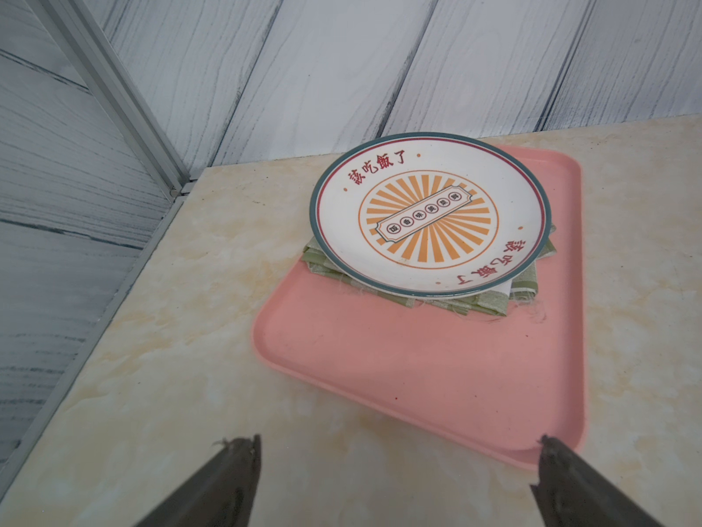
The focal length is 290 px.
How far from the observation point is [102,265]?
1.143ft

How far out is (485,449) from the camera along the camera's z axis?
0.15m

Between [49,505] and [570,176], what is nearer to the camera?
[49,505]

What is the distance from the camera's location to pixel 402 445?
16.2 cm

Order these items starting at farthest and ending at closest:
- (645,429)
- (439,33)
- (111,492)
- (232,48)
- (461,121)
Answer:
1. (461,121)
2. (232,48)
3. (439,33)
4. (111,492)
5. (645,429)

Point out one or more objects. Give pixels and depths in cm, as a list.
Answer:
- pink tray [409,365]: 19.0 cm

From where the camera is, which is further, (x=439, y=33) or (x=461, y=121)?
(x=461, y=121)

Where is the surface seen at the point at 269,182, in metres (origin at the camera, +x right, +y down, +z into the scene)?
(-0.094, -0.090, 0.370)

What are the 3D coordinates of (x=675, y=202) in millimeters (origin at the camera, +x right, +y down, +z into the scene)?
(305, -55, 246)

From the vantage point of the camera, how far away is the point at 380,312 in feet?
0.72

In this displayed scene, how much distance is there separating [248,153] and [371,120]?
169 mm

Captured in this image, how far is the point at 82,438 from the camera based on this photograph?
0.20 m

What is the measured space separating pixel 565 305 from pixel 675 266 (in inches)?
4.05

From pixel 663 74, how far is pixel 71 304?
696mm

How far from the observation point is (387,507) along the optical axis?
146 millimetres

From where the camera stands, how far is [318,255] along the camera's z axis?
245 millimetres

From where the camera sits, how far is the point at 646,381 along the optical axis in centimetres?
15.7

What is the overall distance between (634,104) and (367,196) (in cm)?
37.9
